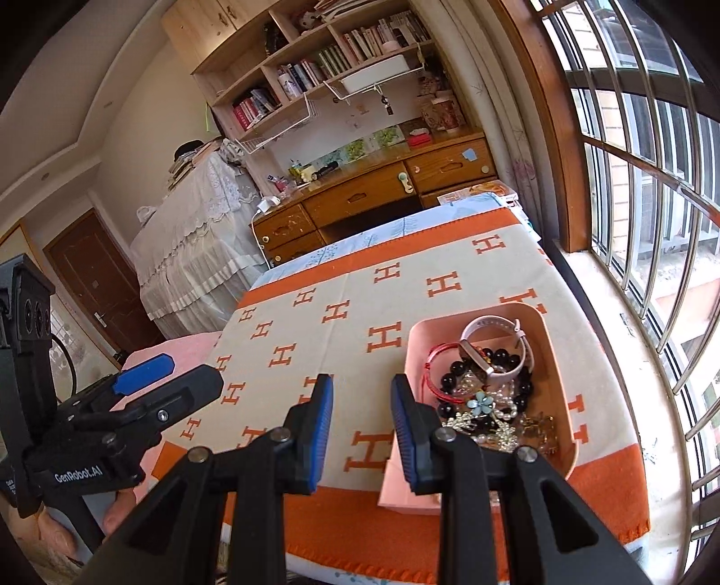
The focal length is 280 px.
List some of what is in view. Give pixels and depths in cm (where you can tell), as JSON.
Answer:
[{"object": "pearl strand", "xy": [499, 405]}, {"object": "pink tray", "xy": [546, 367], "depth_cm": 19.6}, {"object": "white-strapped watch", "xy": [495, 347], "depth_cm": 25.4}, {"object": "red cord bracelet", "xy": [432, 364]}, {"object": "black bead bracelet", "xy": [454, 378]}, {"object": "worktop", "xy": [360, 315], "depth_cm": 40.4}]

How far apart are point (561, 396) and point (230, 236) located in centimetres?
153.0

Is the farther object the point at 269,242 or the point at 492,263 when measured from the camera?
the point at 269,242

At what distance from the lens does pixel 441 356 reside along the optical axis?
0.274 m

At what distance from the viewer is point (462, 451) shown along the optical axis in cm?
6.8

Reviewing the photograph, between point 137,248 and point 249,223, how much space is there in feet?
4.556

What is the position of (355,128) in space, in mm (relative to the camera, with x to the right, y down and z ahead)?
(-31, -1044, 1336)

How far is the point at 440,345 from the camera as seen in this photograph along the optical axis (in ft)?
0.844

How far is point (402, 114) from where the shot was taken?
122.3 centimetres

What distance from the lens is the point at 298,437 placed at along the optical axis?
7.8cm

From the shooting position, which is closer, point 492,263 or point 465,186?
point 492,263

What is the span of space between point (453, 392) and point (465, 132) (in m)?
1.039

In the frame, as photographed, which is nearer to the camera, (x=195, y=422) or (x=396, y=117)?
(x=195, y=422)

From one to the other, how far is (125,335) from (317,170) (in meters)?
2.931

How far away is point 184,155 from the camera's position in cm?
127.5

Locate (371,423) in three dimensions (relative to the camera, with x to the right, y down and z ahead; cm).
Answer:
(1.1, 11.4, 25.9)

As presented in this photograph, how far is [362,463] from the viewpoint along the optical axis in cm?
22.9

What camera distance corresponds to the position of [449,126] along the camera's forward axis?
96.7 centimetres
